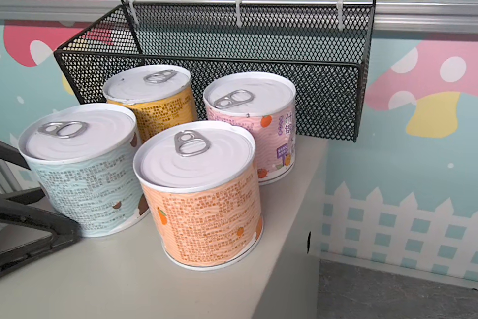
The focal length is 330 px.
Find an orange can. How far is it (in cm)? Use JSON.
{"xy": [196, 171], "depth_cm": 19.5}
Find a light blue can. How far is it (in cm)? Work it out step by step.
Position in the image: (80, 144)
Edge pixels: (69, 108), (107, 234)
Size in the image = √((107 − 69)² + (234 − 108)²) = 132 px
True size ≈ 9.5 cm
Depth = focal length × true size / size in the image = 330 × 9.5 / 132 = 23.8 cm
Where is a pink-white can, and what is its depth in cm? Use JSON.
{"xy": [248, 99], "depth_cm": 25.8}
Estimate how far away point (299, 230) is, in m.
0.27
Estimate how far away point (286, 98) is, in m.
0.26
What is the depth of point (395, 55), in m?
0.46
